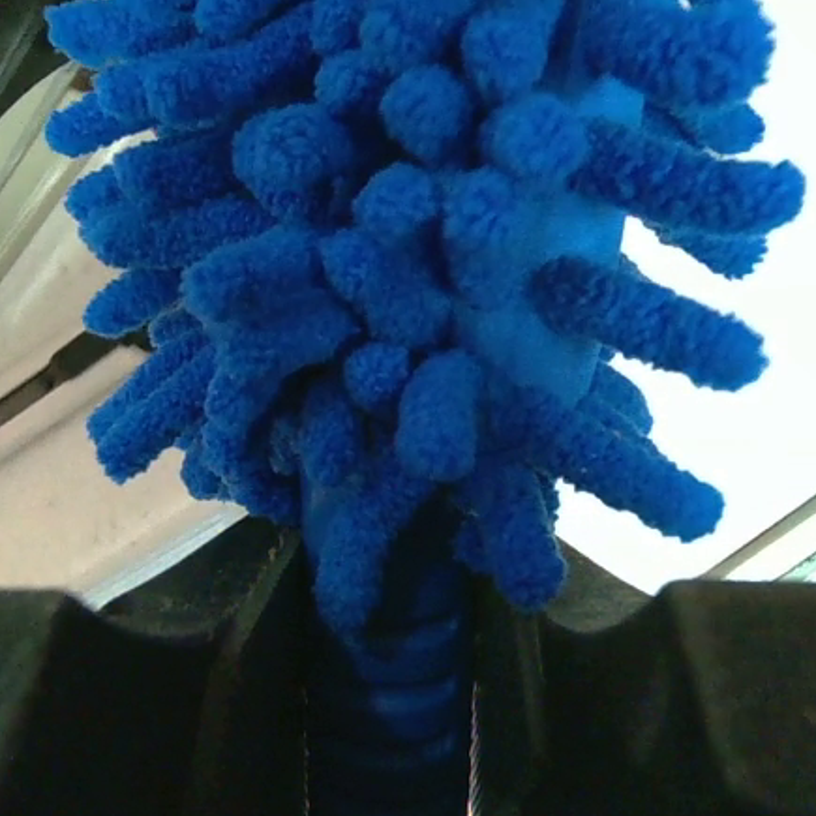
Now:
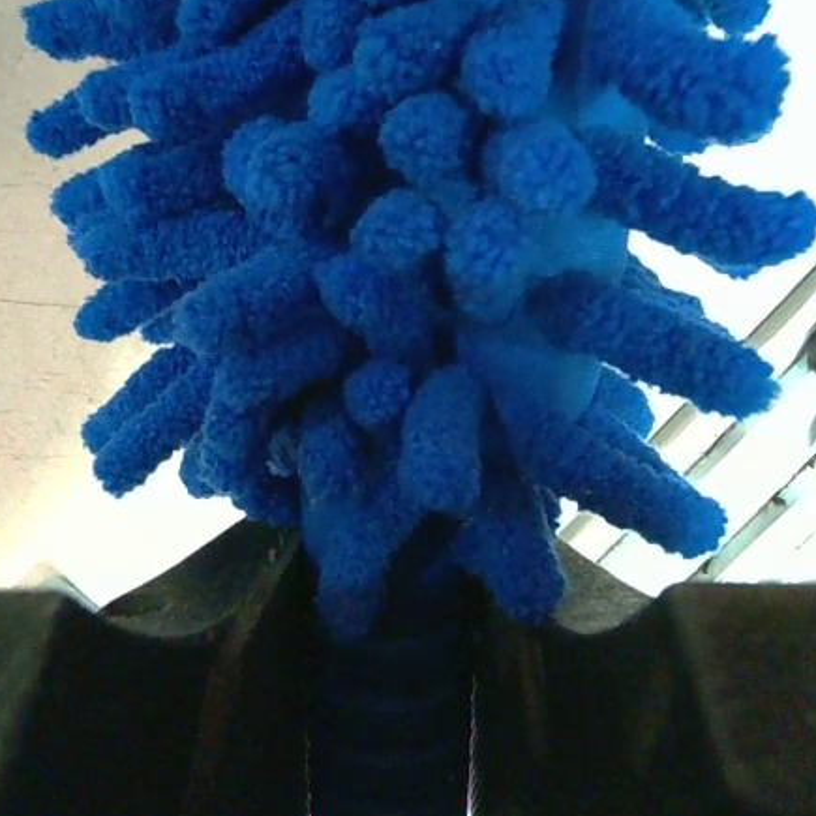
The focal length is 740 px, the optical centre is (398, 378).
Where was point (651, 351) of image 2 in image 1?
moved
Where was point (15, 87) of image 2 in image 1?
hidden
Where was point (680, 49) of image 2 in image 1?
moved
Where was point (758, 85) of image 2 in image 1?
moved
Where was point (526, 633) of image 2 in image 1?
on the gripper
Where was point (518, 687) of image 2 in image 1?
on the gripper
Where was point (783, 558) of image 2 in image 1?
out of view
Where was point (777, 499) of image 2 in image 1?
out of view
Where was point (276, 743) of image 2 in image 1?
on the gripper
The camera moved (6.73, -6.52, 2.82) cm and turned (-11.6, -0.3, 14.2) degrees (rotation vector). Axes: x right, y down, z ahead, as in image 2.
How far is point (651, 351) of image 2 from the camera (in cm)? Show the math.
Match in image 1: it moved, so can't triangulate
Depth ≈ 7.4 cm
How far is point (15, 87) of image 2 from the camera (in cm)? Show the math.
Match in image 1: hidden, so can't triangulate
Depth ≈ 22.2 cm
